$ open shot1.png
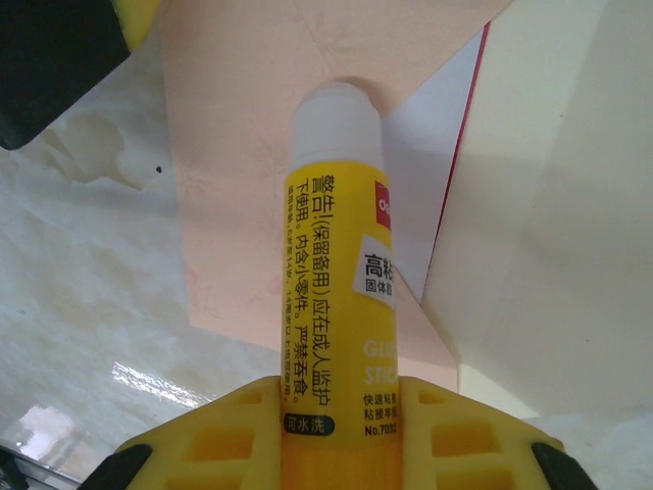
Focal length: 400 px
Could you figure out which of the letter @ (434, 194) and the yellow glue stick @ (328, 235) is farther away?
letter
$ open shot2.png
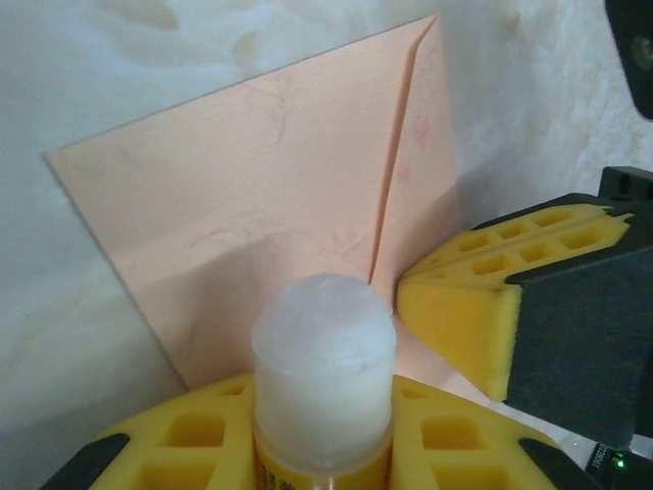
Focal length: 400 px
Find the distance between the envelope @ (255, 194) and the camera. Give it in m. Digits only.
0.090
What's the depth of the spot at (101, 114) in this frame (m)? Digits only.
0.069
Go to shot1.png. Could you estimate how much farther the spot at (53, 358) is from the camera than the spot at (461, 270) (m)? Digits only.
0.112
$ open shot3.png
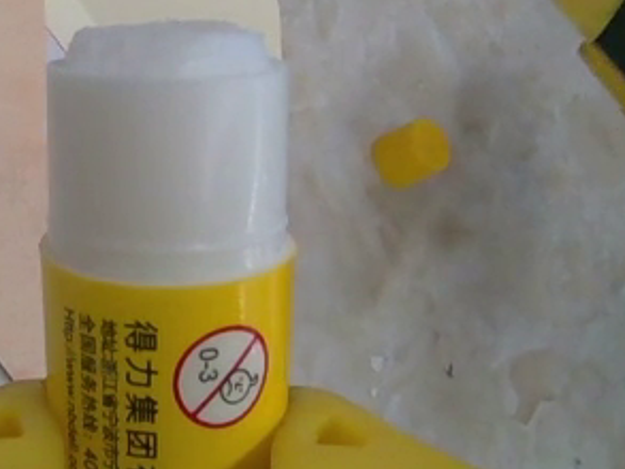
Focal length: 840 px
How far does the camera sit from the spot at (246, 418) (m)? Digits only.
0.081
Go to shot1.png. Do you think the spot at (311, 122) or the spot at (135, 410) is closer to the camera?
spot at (311, 122)
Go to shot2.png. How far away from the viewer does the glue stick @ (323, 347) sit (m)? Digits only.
0.056
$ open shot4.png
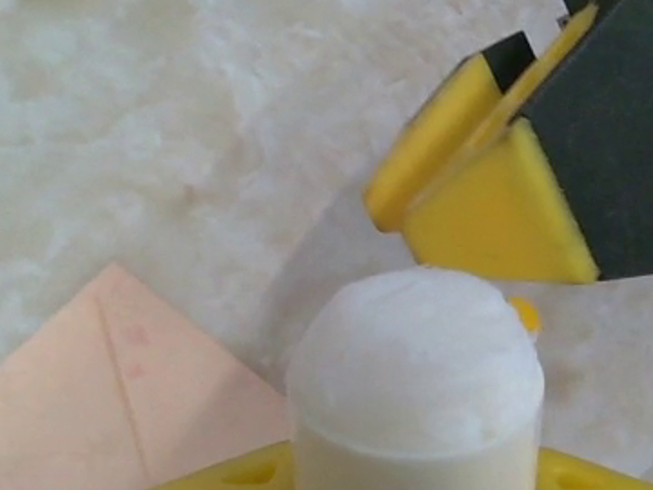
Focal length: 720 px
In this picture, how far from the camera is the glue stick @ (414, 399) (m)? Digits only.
0.056
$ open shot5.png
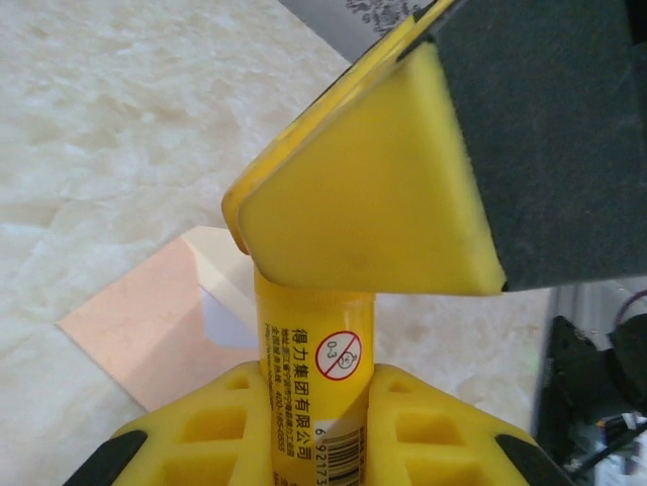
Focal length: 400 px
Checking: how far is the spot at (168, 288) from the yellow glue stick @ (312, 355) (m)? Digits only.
0.258
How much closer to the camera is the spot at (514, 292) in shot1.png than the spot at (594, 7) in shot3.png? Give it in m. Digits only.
0.161
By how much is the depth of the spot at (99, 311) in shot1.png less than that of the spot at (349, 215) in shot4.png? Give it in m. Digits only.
0.177
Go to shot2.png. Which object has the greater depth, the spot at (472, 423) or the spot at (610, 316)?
spot at (610, 316)
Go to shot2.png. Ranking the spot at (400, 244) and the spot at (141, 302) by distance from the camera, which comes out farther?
spot at (400, 244)
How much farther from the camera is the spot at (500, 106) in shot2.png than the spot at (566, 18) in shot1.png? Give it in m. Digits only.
0.080
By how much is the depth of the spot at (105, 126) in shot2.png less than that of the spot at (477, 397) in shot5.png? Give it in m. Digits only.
0.319
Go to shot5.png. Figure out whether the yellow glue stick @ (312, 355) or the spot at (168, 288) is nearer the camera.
yellow glue stick @ (312, 355)
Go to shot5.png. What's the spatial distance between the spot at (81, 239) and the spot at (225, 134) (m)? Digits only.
0.187
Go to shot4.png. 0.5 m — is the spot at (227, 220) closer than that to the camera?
Yes.
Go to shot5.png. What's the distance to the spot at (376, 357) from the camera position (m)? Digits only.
0.371
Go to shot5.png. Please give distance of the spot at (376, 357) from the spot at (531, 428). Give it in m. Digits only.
0.183
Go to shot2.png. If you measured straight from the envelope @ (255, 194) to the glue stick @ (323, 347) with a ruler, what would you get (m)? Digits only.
0.045
